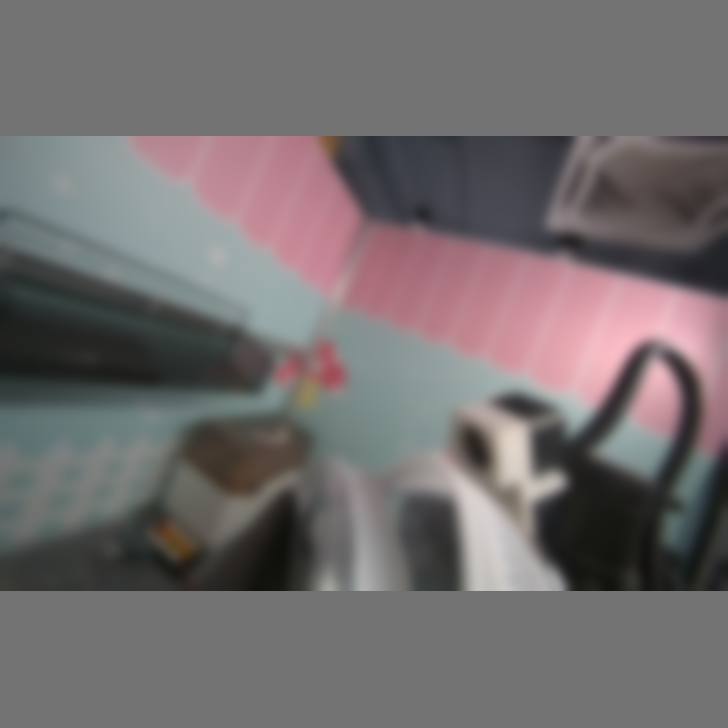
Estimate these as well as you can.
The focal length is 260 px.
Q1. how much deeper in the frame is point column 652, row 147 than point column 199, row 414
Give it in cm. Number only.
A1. 65

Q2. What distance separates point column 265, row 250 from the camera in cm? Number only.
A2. 66

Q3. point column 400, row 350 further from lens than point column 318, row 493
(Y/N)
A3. Y

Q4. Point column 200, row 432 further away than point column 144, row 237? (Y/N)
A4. Y

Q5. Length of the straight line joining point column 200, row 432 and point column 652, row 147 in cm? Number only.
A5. 235

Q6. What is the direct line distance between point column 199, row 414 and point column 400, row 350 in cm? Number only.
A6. 57

